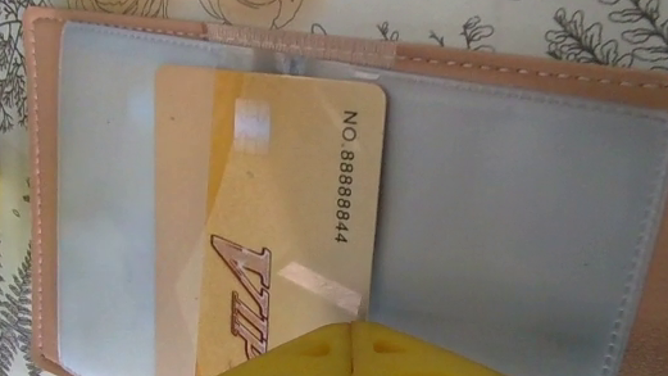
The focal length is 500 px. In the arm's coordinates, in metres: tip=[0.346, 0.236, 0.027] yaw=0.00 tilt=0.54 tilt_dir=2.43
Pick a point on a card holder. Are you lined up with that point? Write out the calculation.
Card holder: pixel (553, 234)
Spot straight below the gripper: (371, 326)
Error right in the picture ≈ 0.034 m
Error up in the picture ≈ 0.022 m
Picture right, in the arm's axes = (cos(yaw), sin(yaw)) = (cos(0.00), sin(0.00)) = (1.000, 0.000)
Picture up, in the arm's axes = (-sin(yaw), cos(yaw)) = (0.000, 1.000)
Move = error right · picture right + error up · picture up = 0.034 · (1.000, 0.000) + 0.022 · (0.000, 1.000) = (0.034, 0.022) m
New position = tip + move = (0.346, 0.236) + (0.034, 0.022) = (0.380, 0.258) m
Distance to move = √(0.034² + 0.022²) = 0.040 m
Lined up (within 0.02 m)? 0.040 ≥ 0.02, so no
